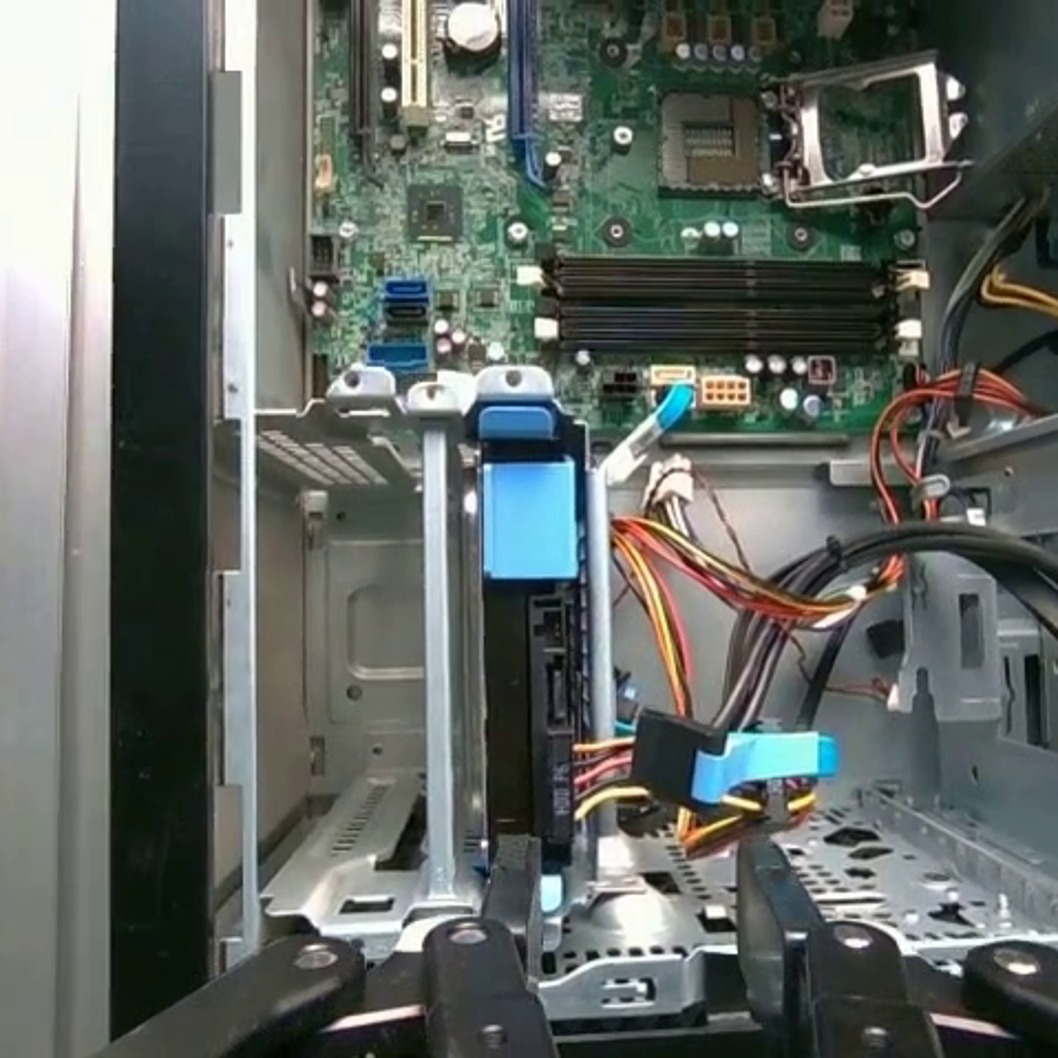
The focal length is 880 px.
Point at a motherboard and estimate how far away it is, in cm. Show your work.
Pixel: (546, 188)
Endpoints: (312, 218), (915, 218)
Apparent size = 915 − 312 = 603 px
True size ≈ 24.4 cm
Depth = focal length × true size / apparent size = 880 × 24.4 / 603 = 35.6 cm
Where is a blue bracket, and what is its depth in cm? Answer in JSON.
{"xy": [758, 756], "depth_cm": 15.8}
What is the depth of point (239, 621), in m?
0.18
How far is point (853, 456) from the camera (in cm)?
36.2
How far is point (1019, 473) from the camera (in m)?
0.29
